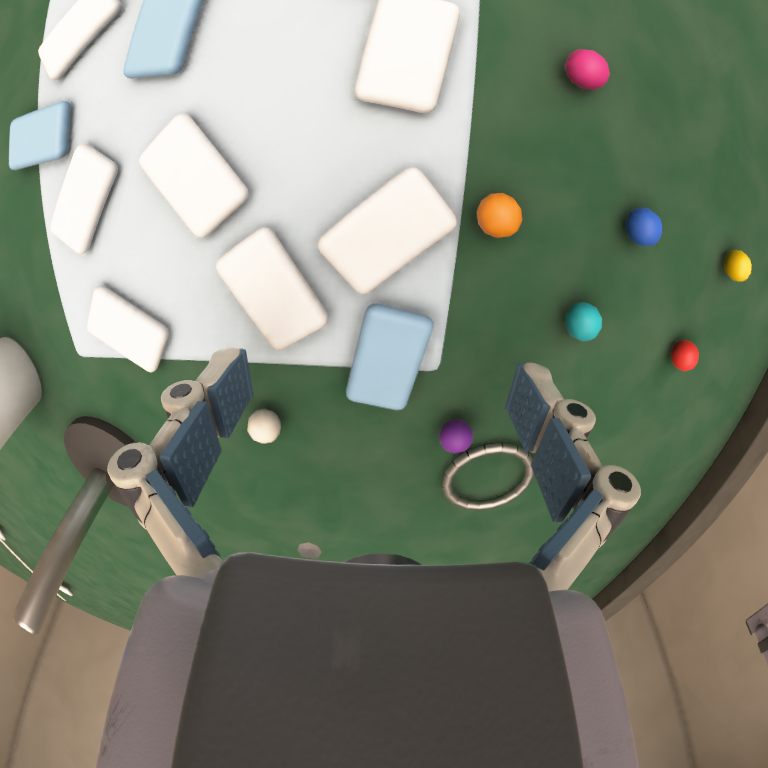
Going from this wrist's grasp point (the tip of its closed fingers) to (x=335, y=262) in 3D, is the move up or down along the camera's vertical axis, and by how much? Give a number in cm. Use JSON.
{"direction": "up", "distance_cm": 4.4}

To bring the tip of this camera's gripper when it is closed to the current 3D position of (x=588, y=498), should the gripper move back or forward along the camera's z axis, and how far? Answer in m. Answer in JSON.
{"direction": "back", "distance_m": 0.061}

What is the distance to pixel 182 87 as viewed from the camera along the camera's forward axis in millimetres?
94

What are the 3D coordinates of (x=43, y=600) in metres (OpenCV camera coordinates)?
(-0.196, 0.125, 0.113)

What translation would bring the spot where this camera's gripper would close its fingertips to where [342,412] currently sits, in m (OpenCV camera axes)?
(-0.020, 0.017, 0.046)

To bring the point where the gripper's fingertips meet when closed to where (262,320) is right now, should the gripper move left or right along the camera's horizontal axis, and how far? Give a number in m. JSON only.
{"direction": "left", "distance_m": 0.050}

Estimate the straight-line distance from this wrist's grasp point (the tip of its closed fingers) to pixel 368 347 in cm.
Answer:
1.9

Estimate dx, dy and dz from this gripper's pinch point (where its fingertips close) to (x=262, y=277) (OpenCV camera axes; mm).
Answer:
(-47, -40, -5)

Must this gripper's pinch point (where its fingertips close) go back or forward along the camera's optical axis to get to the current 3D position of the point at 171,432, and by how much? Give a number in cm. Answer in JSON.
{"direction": "back", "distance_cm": 4.9}

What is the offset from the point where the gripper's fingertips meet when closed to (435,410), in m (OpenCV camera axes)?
(0.028, 0.016, 0.046)

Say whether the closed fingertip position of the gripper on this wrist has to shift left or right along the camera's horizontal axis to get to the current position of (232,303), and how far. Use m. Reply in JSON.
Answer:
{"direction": "left", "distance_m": 0.067}

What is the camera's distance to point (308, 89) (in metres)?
0.10

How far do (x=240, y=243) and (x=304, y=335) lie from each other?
4.8cm

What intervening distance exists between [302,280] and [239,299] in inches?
1.12

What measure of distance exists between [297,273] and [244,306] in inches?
1.07

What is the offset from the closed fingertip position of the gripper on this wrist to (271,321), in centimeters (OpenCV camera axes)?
(-4.6, -2.4, 0.6)

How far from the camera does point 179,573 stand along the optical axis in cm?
6.4

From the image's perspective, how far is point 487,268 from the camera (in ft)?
0.47

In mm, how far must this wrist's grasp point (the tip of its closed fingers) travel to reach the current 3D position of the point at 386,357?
18

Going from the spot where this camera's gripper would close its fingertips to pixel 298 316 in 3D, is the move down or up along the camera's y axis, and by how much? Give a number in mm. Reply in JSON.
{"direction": "up", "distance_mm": 25}
